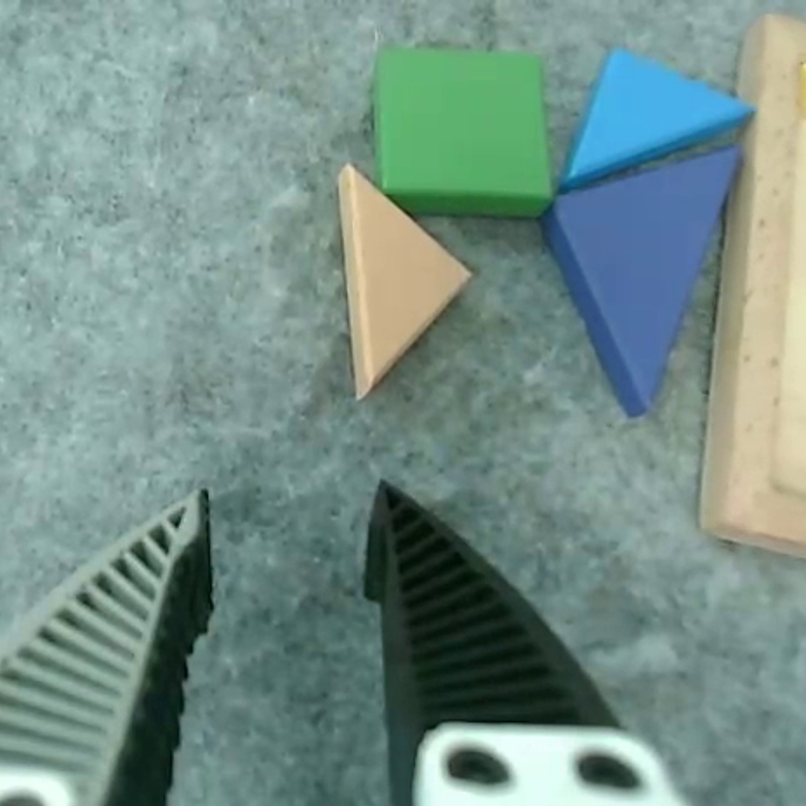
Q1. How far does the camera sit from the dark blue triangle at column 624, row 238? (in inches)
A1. approx. 6.4 inches

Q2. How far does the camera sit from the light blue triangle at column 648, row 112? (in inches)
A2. approx. 6.6 inches

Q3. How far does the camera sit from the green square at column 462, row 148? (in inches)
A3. approx. 6.3 inches

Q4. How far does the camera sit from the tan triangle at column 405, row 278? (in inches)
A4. approx. 6.0 inches

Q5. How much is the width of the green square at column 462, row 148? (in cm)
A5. approx. 3.5 centimetres

